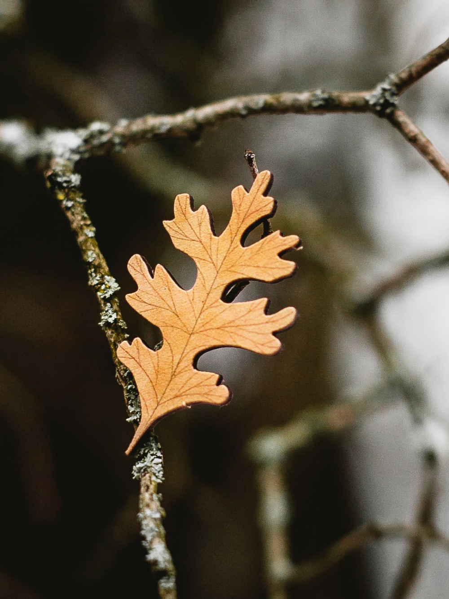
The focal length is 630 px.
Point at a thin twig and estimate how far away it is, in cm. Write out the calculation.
Pixel: (114, 336)
Edge pixels: (60, 145), (175, 598)
Size in pixels = sqrt((175 - 60)^2 + (598 - 145)^2) = 467 px
Real size ≈ 9.9 cm
Distance from the camera = focal length * real size / size in pixels = 630 * 9.9 / 467 = 13.4 cm
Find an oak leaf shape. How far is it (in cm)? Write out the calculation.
Pixel: (206, 302)
Edge pixels: (129, 451), (268, 173)
Size in pixels = sqrt((268 - 129)^2 + (451 - 173)^2) = 311 px
Real size ≈ 6.4 cm
Distance from the camera = focal length * real size / size in pixels = 630 * 6.4 / 311 = 13.0 cm
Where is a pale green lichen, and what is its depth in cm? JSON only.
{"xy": [149, 460], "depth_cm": 12.6}
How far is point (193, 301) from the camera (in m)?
0.131
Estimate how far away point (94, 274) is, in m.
0.137
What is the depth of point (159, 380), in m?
0.129
